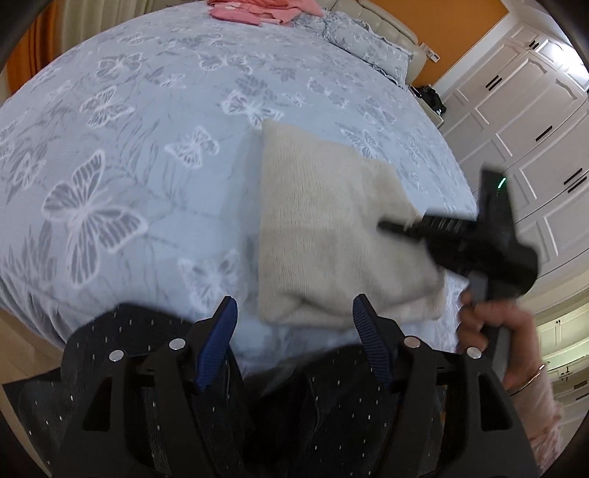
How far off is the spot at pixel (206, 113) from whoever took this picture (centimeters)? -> 29.5
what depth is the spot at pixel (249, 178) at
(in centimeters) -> 26.9
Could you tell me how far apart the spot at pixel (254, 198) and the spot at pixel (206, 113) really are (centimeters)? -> 17.6
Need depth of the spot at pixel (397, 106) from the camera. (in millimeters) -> 825
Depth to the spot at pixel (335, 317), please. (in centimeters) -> 21.6
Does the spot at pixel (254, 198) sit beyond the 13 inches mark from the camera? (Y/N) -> N
